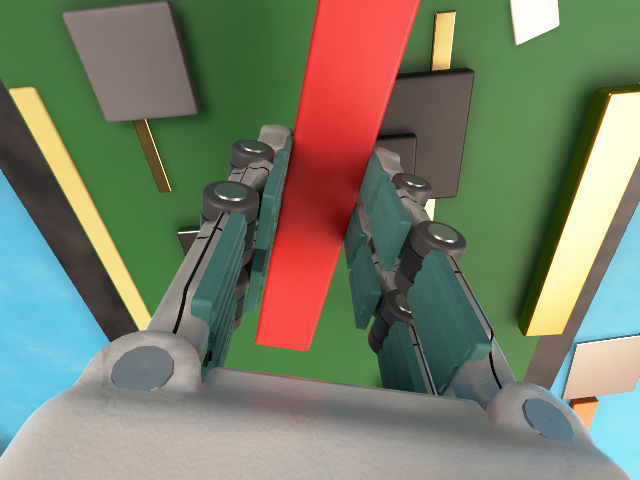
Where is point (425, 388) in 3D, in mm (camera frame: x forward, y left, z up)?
(93, -27, -38)

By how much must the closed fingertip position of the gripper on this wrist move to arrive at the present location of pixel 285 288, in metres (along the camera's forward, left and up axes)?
(0.039, 0.018, -0.038)

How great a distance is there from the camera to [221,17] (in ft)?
0.554

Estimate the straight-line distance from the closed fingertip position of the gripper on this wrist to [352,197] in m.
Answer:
0.018

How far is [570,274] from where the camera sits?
0.241 metres

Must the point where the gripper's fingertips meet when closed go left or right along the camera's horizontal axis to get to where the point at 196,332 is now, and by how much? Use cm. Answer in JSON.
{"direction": "left", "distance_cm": 2.2}

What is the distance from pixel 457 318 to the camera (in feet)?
0.254

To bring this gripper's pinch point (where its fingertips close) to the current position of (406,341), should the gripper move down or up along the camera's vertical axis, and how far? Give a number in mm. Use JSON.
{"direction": "down", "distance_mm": 43}

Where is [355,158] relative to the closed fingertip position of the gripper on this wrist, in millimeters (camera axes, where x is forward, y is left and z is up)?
(-1, -14, 20)

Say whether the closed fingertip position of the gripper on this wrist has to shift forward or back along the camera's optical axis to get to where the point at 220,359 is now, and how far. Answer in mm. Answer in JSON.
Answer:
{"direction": "back", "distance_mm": 58}

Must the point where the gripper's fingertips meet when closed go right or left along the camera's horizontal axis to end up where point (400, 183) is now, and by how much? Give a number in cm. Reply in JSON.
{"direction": "right", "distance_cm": 2.8}

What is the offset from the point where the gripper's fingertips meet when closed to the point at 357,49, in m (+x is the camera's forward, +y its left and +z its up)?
(-0.024, -0.013, 0.053)

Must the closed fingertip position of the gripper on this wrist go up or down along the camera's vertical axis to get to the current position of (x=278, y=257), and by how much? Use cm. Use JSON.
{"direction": "down", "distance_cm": 2.2}

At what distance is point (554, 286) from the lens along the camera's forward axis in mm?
247

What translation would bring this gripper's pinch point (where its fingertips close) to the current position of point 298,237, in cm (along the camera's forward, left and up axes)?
(2.1, 1.0, -1.2)

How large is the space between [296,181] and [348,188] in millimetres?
23

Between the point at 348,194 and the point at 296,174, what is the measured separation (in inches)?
0.96

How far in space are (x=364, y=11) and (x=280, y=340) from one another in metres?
0.167

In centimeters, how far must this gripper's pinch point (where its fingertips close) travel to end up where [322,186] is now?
1.2

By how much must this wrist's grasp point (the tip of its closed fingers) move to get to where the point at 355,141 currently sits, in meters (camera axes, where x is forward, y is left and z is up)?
(-0.005, -0.014, 0.026)
